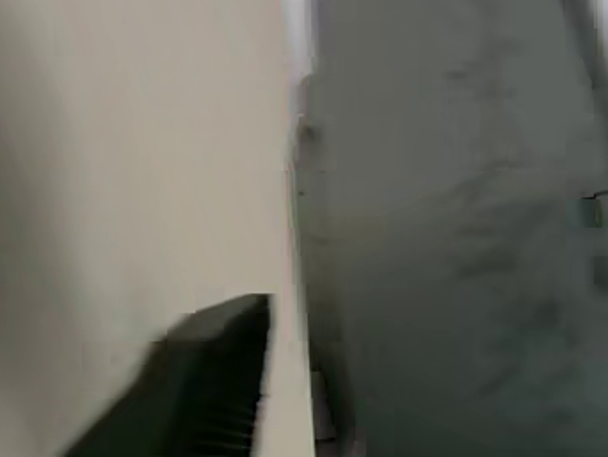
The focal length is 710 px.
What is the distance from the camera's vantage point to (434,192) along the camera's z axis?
76mm

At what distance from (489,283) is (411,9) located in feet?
0.133

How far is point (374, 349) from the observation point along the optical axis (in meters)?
0.075

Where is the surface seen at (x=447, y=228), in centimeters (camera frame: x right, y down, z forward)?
(1.5, 0.0, 7.4)

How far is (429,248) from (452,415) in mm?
18

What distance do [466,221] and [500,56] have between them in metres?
0.023

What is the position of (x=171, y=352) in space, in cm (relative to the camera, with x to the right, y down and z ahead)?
(-1.5, 1.4, 8.2)

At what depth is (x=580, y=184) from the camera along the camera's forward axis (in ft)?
0.235

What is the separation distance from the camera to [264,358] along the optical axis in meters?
0.106

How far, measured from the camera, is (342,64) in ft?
0.296

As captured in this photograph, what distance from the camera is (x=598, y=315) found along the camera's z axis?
0.068m

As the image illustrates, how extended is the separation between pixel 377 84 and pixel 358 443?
0.141ft

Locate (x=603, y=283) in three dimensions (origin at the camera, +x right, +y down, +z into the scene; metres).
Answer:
(0.031, 0.006, 0.069)

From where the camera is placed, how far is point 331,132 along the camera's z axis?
85 millimetres

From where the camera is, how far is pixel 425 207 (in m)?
0.076

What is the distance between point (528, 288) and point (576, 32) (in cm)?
3.4

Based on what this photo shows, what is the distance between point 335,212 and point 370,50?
2.4 centimetres

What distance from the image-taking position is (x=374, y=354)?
0.246 feet
